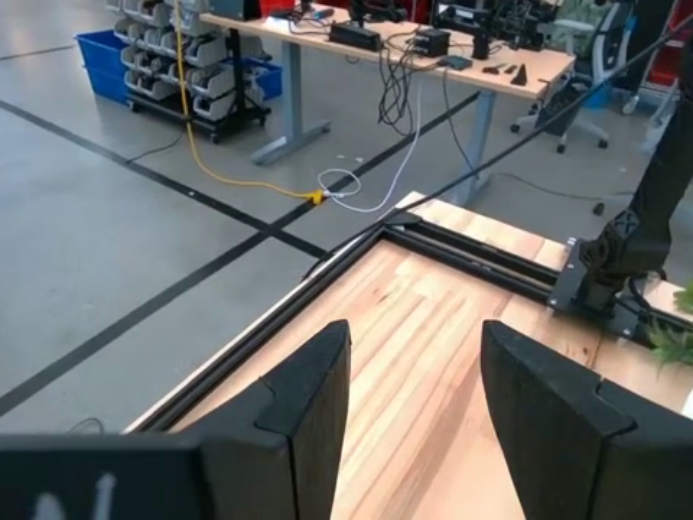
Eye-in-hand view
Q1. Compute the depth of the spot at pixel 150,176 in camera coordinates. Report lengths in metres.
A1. 2.79 m.

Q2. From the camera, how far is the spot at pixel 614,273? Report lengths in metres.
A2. 0.62 m.

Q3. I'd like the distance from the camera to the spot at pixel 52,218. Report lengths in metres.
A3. 2.42 m.

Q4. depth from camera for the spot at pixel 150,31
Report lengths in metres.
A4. 3.06 m.

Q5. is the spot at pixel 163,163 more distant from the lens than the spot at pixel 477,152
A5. Yes.

